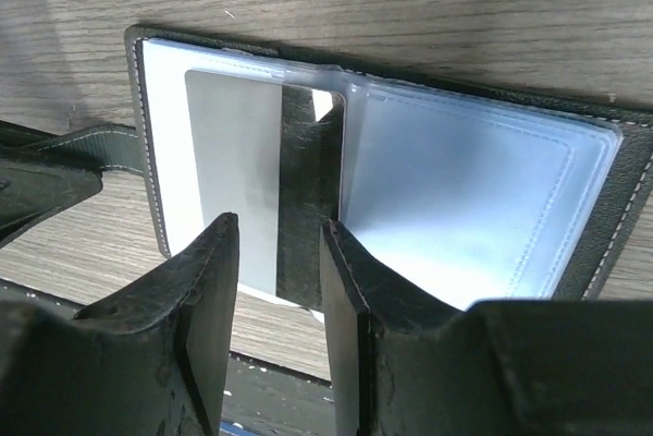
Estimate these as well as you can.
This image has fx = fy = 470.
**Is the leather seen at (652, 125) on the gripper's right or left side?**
Right

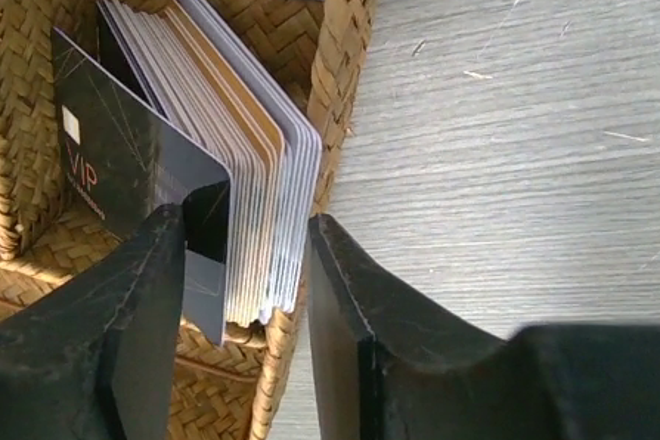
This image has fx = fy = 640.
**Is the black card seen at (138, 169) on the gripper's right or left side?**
Left

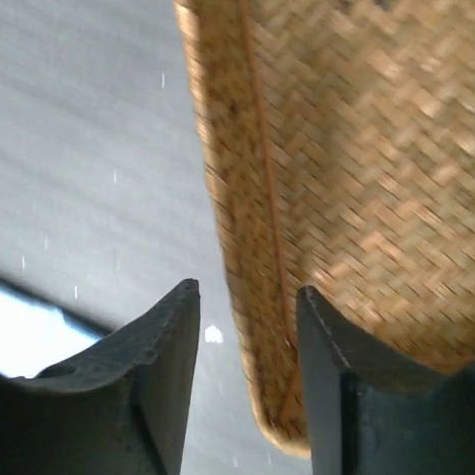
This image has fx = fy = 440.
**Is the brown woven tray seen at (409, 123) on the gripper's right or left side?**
Right

